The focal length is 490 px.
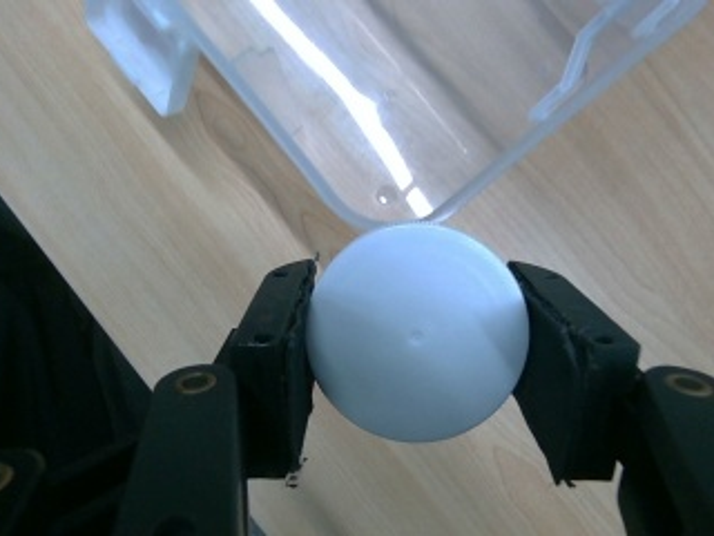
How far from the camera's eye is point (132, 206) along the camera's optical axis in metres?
0.29

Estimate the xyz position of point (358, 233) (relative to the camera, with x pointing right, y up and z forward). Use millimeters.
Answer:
(1, 20, 283)

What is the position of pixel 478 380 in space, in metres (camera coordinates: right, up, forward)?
(0.022, -0.020, 0.085)

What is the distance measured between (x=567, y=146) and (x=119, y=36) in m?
0.25

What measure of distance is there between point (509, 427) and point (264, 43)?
267 mm

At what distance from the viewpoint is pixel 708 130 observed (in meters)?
0.28

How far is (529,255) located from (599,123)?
88 millimetres

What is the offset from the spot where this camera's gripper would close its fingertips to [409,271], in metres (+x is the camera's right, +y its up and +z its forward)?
(-0.002, 0.008, -0.026)

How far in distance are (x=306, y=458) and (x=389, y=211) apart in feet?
0.49

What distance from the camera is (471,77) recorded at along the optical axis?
284 mm

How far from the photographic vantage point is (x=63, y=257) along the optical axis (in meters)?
0.29

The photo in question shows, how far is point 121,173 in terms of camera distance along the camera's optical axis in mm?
290

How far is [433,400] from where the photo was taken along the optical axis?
86mm

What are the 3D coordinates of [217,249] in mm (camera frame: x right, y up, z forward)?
(-82, 11, 286)

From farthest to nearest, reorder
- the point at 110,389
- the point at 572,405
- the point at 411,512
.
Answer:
the point at 110,389
the point at 411,512
the point at 572,405

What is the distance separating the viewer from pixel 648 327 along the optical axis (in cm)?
27.5

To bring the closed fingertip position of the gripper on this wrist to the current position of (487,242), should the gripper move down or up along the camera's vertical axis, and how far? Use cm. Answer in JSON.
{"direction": "up", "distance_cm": 2.3}

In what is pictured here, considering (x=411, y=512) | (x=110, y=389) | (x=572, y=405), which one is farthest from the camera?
(x=110, y=389)

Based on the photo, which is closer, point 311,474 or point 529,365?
point 529,365

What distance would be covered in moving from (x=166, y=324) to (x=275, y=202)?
0.315ft

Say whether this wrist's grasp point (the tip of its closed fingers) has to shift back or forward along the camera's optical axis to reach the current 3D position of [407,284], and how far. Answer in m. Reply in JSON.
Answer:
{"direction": "back", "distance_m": 0.027}

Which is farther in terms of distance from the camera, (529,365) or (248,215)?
(248,215)

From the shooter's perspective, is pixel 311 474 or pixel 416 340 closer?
pixel 416 340

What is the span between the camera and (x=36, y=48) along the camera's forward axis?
0.965 ft

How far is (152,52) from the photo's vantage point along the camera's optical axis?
225 millimetres

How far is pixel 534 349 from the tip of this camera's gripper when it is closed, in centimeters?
3.4

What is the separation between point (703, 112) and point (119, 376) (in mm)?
432
